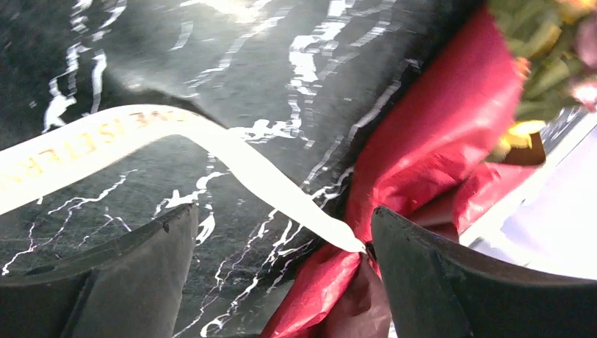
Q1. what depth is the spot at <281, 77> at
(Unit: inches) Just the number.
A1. 7.7

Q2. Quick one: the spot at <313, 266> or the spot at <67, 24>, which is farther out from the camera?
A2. spot at <313, 266>

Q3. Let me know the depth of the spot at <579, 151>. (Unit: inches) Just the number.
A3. 31.1

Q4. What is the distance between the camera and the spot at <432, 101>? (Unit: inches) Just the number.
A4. 9.4

